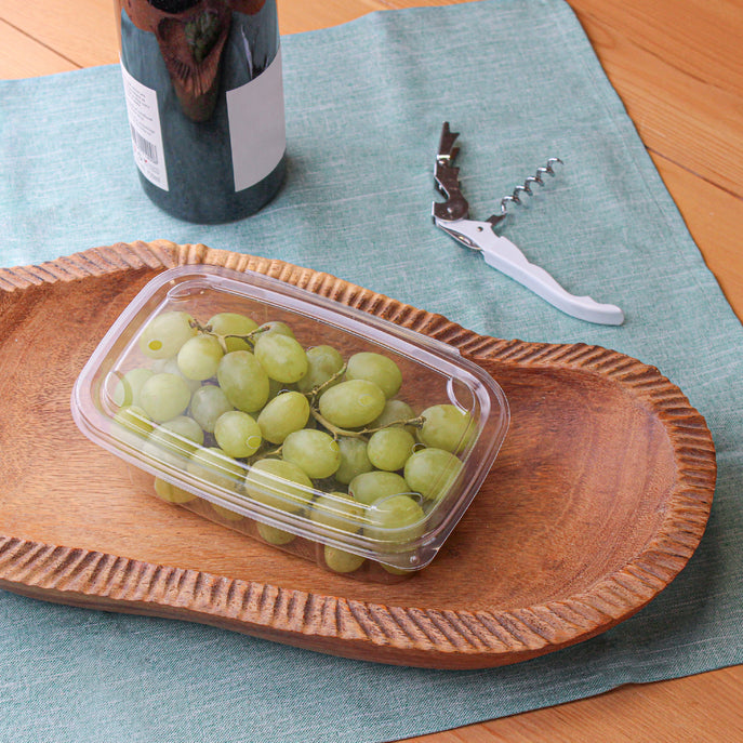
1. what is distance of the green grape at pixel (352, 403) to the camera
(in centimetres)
The depth is 52.9 cm.
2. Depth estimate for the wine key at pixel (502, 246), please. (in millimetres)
It's 681 mm away.
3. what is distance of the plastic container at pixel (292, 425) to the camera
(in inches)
About 20.8 in.
